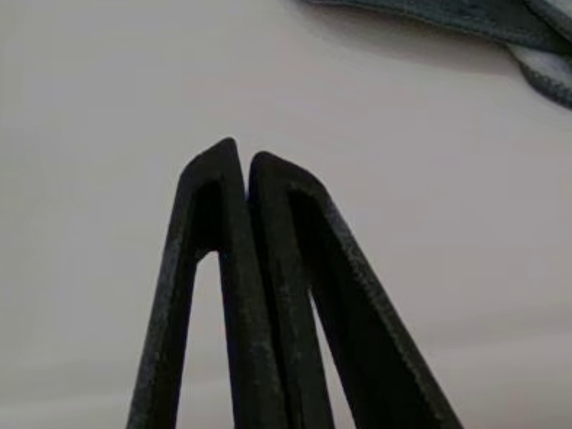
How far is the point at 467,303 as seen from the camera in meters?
0.265

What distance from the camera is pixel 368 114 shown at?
0.990 feet

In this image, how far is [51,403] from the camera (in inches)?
9.46

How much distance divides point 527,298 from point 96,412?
122 mm

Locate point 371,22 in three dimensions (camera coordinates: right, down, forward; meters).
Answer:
(0.028, -0.065, 0.324)

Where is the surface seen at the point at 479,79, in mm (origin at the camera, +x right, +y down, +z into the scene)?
(61, -44, 312)

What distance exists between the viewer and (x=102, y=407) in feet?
0.789

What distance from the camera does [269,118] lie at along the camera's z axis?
0.298 m

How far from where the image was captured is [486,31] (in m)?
0.307

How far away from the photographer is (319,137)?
0.969 ft

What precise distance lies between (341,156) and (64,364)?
4.14 inches

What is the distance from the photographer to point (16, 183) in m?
0.279

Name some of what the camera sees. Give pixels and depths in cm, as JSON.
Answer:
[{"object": "counter", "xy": [124, 69], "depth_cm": 30.7}]
